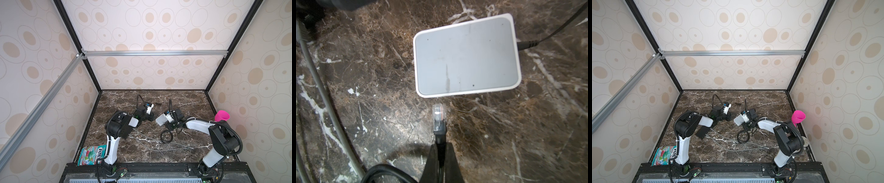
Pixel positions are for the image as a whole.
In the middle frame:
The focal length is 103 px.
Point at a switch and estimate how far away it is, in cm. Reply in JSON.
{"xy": [466, 55], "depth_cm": 10.8}
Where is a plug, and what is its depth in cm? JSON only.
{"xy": [439, 117], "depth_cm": 9.0}
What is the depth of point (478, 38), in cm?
10.8
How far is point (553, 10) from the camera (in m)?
0.114
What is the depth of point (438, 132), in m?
0.089
